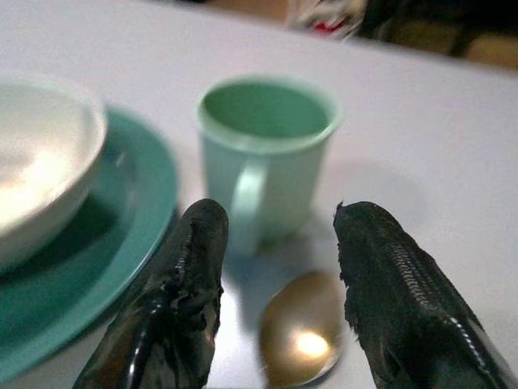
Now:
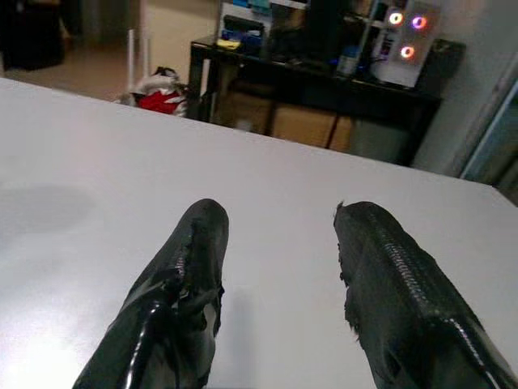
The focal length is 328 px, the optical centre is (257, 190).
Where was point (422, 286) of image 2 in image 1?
on the gripper
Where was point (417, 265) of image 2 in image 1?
on the gripper
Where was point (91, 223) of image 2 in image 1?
[388, 191]
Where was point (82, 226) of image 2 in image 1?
[380, 195]
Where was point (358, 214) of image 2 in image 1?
on the gripper
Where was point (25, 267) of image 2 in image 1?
hidden
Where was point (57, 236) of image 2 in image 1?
hidden
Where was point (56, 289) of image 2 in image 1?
hidden
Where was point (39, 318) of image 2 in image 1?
hidden
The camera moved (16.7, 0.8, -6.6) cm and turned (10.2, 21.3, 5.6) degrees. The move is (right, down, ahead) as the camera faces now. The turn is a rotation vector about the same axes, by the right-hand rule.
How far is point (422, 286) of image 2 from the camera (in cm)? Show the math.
In image 1: it moves with the camera, so can't triangulate
Depth by eye ≈ 6.2 cm
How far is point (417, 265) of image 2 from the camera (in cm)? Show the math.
In image 1: it moves with the camera, so can't triangulate
Depth by eye ≈ 6.7 cm
